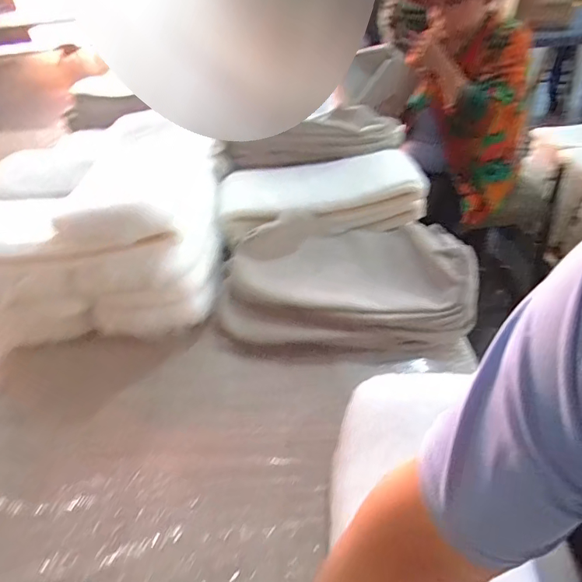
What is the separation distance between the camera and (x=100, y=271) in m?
0.792

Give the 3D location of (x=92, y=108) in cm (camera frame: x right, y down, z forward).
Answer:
(-61.5, -56.4, 137.2)

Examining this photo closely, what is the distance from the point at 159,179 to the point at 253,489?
2.377ft

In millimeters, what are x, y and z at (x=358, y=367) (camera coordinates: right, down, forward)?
(119, 136, 786)

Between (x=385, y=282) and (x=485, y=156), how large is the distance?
36.49 inches

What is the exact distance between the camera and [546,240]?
69.80 inches

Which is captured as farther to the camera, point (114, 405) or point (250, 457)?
point (114, 405)

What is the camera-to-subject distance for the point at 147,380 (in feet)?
2.589

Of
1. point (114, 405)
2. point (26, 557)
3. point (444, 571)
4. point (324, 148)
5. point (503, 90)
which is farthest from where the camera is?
point (503, 90)

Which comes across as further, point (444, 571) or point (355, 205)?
point (355, 205)

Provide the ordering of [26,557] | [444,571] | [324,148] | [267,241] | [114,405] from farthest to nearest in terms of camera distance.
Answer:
[324,148] > [267,241] > [114,405] > [26,557] > [444,571]

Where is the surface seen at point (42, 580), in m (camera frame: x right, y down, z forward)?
(-0.316, 0.369, 0.565)

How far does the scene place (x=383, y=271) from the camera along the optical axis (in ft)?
2.802

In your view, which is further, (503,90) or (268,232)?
(503,90)

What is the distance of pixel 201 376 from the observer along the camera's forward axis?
2.582 ft

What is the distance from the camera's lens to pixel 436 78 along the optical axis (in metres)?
1.437

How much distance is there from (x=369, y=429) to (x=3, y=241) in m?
0.774

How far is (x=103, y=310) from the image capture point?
82.3cm

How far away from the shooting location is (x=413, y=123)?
4.890 ft

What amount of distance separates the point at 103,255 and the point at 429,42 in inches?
44.71

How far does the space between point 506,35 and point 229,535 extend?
1.385 meters

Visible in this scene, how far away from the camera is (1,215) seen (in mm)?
890

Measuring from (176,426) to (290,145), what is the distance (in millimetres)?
726
